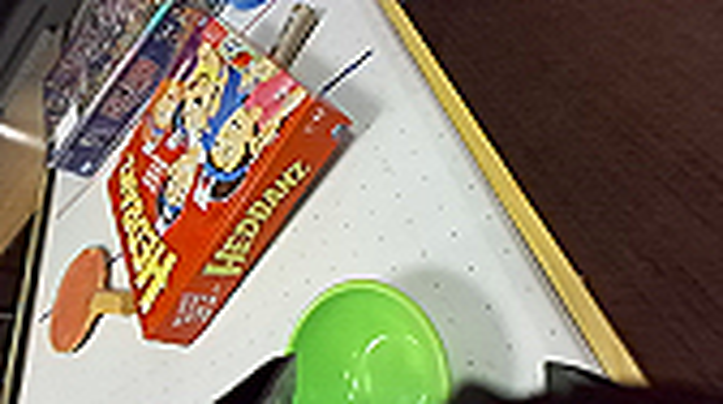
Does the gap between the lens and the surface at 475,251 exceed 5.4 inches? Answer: Yes.
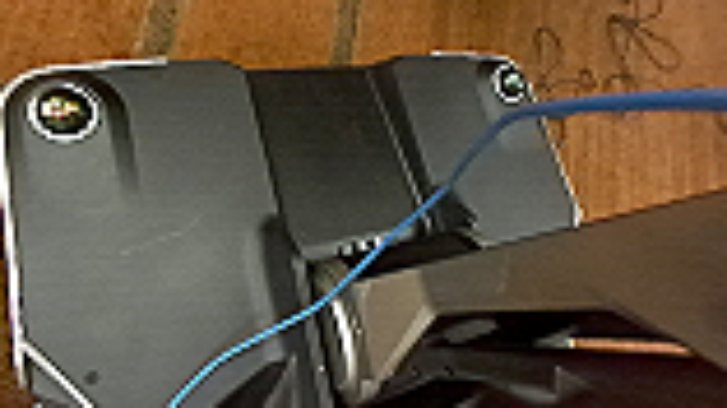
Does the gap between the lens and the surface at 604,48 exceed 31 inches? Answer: Yes.
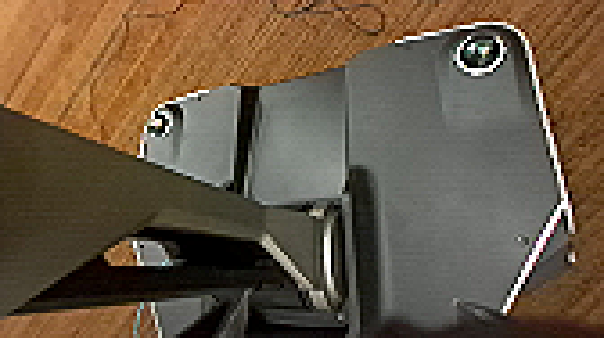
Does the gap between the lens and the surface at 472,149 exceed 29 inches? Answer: No.
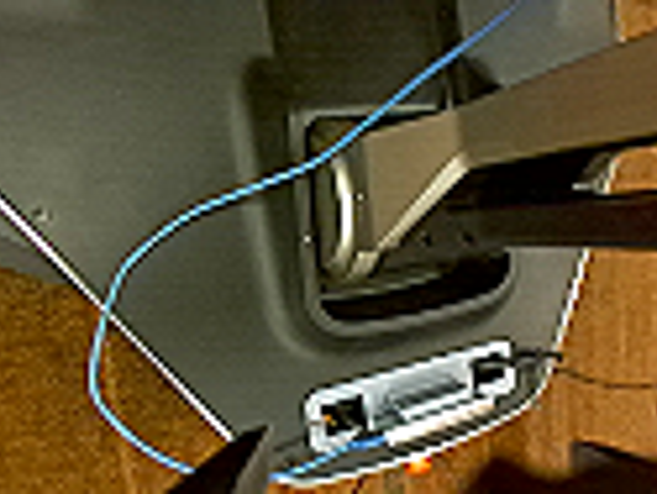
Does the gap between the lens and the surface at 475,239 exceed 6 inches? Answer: Yes.
